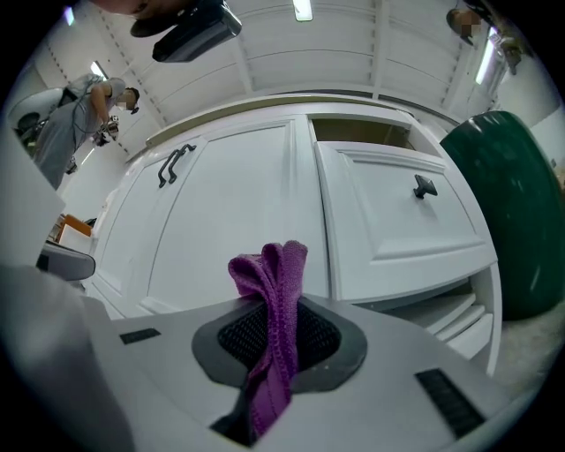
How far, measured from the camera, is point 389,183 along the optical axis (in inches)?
5.62

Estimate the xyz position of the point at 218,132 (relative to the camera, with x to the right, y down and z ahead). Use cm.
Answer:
(-16.0, -23.4, 27.3)

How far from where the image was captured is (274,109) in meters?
0.290

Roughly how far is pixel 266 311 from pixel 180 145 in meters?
0.462

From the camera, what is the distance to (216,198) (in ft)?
0.590

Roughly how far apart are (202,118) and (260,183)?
39.4cm

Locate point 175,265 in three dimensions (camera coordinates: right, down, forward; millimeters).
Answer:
(-140, 50, 143)

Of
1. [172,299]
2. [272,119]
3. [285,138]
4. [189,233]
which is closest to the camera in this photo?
[172,299]

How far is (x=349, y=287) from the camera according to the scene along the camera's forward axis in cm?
9.5

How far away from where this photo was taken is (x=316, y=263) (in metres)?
0.120

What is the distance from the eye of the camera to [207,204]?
6.97 inches

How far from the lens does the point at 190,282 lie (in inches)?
5.19

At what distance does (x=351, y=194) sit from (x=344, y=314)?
116mm

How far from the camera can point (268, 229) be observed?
0.146 m

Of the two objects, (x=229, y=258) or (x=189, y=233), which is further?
(x=189, y=233)

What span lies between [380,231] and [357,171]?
0.279 ft

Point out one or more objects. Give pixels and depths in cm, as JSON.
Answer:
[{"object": "purple cloth", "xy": [269, 290], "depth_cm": 8.4}, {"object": "pulled-out drawer", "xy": [405, 213], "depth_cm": 12.4}, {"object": "white cabinet door", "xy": [238, 203], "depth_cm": 16.9}]

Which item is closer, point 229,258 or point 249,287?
point 249,287
